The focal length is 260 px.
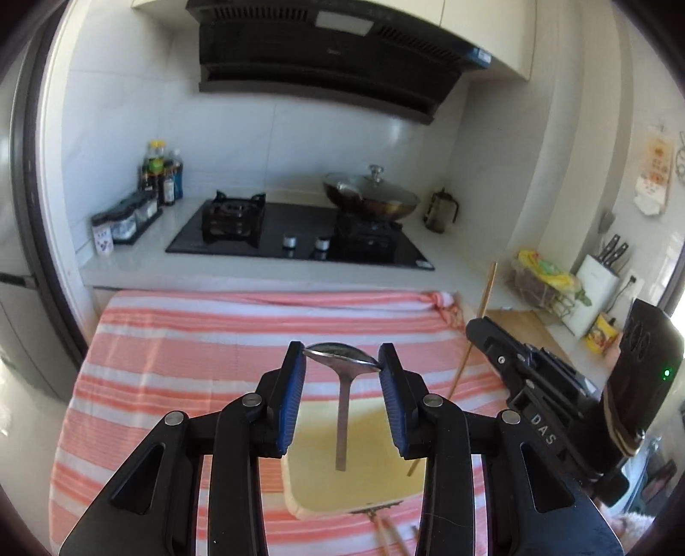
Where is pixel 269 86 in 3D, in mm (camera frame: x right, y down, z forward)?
(-238, -662, 687)

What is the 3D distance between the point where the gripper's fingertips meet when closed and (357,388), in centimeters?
33.4

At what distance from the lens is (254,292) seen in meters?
0.546

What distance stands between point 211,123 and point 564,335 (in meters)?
1.419

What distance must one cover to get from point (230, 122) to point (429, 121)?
0.759 metres

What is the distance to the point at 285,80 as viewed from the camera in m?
0.690

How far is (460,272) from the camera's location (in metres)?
0.783

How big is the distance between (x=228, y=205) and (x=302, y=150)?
15.04 inches

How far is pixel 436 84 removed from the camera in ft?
2.245

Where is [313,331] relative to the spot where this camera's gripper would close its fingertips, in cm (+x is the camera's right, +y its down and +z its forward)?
(-5.4, 6.3, 39.2)

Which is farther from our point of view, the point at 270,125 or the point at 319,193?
the point at 319,193

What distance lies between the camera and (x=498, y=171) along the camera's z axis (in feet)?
2.484

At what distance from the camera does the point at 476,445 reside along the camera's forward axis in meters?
0.062

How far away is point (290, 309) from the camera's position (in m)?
0.545

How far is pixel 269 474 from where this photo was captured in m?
0.277

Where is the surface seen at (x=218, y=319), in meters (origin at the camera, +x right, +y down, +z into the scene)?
(-0.243, 0.074, 0.489)

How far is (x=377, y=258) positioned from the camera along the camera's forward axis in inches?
28.78

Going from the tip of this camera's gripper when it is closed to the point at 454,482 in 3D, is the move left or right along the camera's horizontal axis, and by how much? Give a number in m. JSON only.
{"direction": "right", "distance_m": 0.027}

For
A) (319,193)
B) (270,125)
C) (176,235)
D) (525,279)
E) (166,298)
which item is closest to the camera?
(166,298)

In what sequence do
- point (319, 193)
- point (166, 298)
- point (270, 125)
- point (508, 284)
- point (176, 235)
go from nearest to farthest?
1. point (166, 298)
2. point (176, 235)
3. point (508, 284)
4. point (270, 125)
5. point (319, 193)

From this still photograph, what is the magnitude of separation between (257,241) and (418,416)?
2.201 ft

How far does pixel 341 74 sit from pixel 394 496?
1.009 meters

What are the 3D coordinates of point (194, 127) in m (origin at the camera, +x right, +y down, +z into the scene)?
(-0.554, -0.590, 0.763)

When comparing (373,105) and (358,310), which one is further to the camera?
(373,105)

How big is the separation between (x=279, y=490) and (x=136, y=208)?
0.774 m

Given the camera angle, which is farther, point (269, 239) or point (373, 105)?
point (373, 105)

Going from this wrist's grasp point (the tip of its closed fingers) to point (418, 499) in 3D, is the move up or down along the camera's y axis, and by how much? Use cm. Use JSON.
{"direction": "down", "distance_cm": 27.5}
